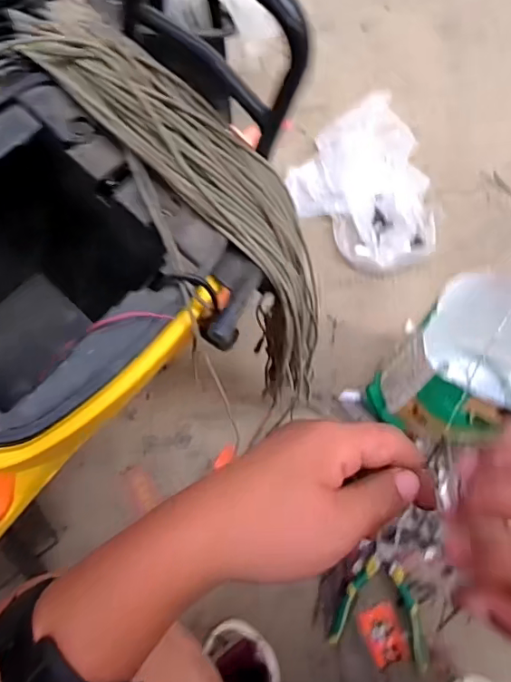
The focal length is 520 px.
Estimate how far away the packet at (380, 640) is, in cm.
76.8
